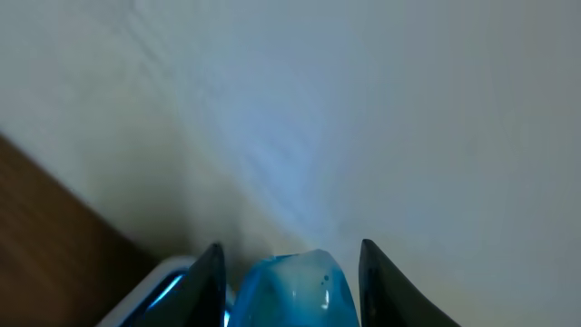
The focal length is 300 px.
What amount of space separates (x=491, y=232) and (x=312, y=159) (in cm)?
13.3

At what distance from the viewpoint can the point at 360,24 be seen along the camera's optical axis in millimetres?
155

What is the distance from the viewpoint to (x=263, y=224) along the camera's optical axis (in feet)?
0.731

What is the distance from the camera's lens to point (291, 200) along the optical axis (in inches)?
8.27

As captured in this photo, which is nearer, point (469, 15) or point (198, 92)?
point (469, 15)

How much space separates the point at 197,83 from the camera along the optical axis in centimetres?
18.1

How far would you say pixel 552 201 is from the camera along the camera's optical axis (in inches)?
7.25

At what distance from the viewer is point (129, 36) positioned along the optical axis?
6.84 inches

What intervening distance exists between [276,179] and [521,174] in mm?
154

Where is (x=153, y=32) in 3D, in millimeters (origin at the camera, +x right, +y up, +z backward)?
(-78, 76, -171)

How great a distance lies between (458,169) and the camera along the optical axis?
0.600ft

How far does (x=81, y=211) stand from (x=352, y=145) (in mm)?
222

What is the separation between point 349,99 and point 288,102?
0.121 feet

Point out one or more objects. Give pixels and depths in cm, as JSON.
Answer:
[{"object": "pale wall", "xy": [364, 108], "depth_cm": 17.4}]

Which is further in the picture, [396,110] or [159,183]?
[159,183]

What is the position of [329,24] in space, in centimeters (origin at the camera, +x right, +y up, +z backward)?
(2.3, 7.4, -15.7)

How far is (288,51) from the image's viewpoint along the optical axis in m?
0.166
